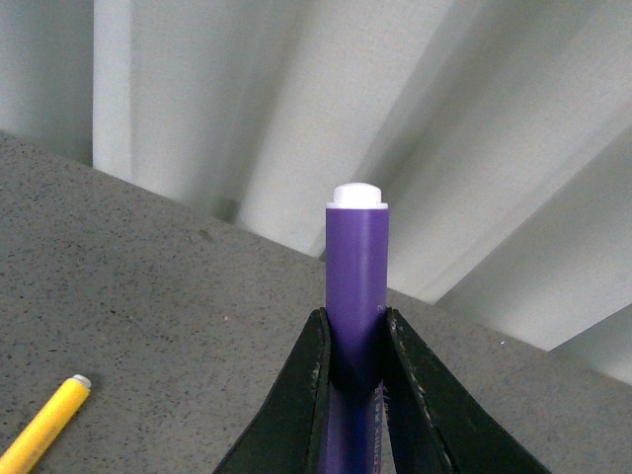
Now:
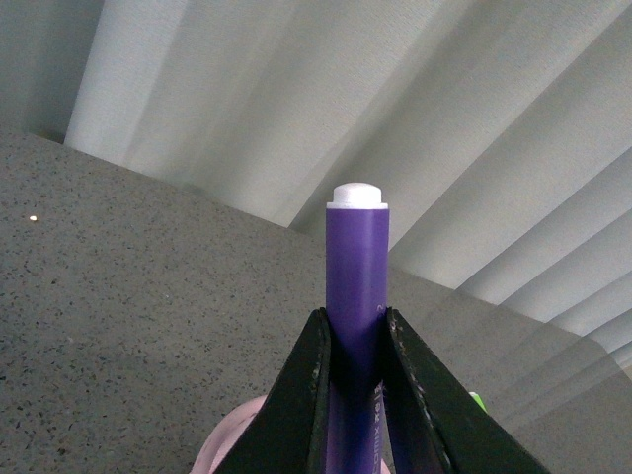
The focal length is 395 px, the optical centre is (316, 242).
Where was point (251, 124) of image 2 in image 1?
[544, 271]
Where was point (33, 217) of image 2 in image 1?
hidden
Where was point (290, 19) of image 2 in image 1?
[619, 191]
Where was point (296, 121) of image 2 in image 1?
[600, 275]
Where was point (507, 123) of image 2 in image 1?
out of view
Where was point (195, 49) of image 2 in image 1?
[516, 225]
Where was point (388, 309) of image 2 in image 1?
on the gripper
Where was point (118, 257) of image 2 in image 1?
hidden
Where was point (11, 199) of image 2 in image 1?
hidden
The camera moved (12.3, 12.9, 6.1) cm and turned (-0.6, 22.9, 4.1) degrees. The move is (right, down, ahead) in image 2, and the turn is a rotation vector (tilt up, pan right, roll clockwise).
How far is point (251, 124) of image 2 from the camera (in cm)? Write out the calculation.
Match in image 1: (544, 271)
Lens distortion: small
Without the rotation = (544, 271) rotated by (0.6, -22.9, -4.1) degrees = (366, 254)
Disparity in y = 254 - 124 = 130 px
Pixels from centre = 254 - 242 = 12 px
Depth = (focal length · move down - pixels from centre · move ahead) / disparity = (395 · 12.9 - 12 · 6.1) / 130 = (5095.5 - 73.2) / 130 = 5022.3 / 130 = 38.6 cm
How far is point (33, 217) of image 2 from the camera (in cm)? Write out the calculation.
Match in image 1: hidden, so can't triangulate
Estimated depth ≈ 27.2 cm
